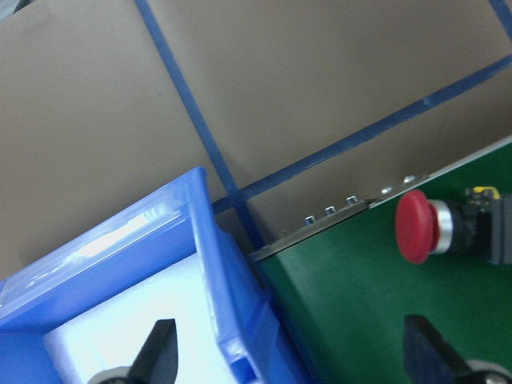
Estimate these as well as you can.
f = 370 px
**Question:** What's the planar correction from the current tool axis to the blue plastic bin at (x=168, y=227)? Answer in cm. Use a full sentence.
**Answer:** The gripper should go 7.2 cm to the left and 2.6 cm up.

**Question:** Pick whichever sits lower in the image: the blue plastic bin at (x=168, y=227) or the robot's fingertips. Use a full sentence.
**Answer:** In the image, the robot's fingertips appear lower than the blue plastic bin at (x=168, y=227).

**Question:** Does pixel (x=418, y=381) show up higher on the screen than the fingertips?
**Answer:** No.

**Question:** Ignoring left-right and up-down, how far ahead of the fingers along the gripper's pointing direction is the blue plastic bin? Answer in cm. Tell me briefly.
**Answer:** 8.6 cm.

